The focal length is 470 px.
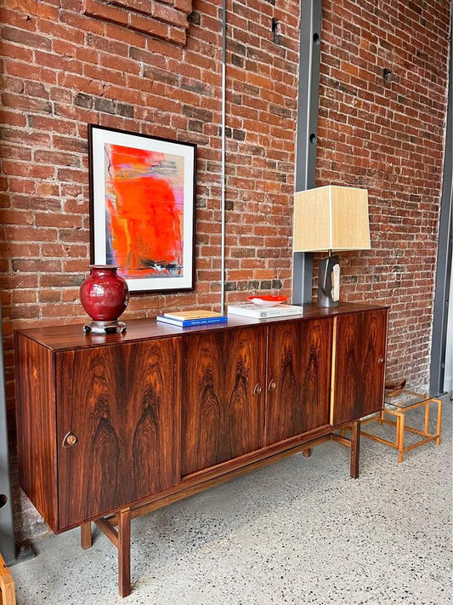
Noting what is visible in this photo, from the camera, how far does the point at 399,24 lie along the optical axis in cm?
415

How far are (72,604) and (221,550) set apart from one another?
0.72m

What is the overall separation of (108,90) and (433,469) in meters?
3.21

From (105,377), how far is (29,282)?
0.71m

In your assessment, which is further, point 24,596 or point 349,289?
point 349,289

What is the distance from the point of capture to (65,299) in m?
2.35

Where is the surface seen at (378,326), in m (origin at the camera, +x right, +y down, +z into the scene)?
(1.02, 0.16, 3.13)

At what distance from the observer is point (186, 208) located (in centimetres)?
276

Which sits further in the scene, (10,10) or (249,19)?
(249,19)

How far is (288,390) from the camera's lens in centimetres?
261

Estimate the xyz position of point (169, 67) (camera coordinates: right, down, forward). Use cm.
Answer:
(-32, -132, 262)

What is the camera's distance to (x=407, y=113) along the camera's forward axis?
4.38 meters

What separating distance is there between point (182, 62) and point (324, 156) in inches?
54.6

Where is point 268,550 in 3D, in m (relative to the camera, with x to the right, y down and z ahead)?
(0.21, 1.24, 2.33)

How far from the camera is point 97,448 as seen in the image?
1.86m

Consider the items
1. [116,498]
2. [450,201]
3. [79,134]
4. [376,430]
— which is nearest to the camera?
[116,498]

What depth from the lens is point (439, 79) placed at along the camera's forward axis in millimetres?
4691

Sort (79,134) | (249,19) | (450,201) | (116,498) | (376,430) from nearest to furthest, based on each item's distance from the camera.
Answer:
(116,498) < (79,134) < (249,19) < (376,430) < (450,201)

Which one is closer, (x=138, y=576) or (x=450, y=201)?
(x=138, y=576)

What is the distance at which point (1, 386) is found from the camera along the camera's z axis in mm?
2068

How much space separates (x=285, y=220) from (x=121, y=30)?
160cm

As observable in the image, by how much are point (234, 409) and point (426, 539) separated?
1.25 metres

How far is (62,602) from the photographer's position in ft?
6.50
